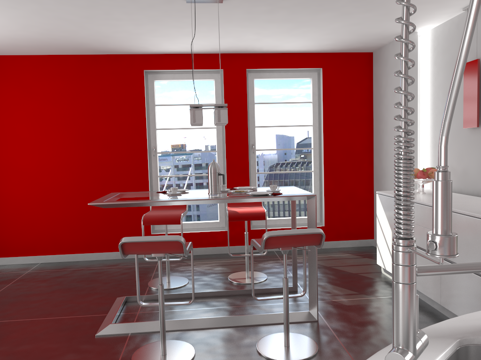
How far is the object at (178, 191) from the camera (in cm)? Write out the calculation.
Edge pixels: (167, 191), (188, 190)
True size ≈ 19.4 cm
Size in pixels = √((188 − 167)² + (191 − 190)²) = 21 px
Focal length ≈ 420 px
Depth = focal length × true size / size in pixels = 420 × 19.4 / 21 = 388.0 cm
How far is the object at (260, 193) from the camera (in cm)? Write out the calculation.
Edge pixels: (246, 193), (271, 193)
True size ≈ 19.6 cm
Size in pixels = 271 − 246 = 25 px
Depth = focal length × true size / size in pixels = 420 × 19.6 / 25 = 329.3 cm
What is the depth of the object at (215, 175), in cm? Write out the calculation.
Edge pixels: (213, 159), (214, 195)
True size ≈ 30.1 cm
Size in pixels = √((214 − 213)² + (195 − 159)²) = 36 px
Depth = focal length × true size / size in pixels = 420 × 30.1 / 36 = 351.2 cm
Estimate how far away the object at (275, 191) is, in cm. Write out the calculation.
Edge pixels: (266, 190), (280, 190)
True size ≈ 12.5 cm
Size in pixels = 280 − 266 = 14 px
Depth = focal length × true size / size in pixels = 420 × 12.5 / 14 = 375.0 cm
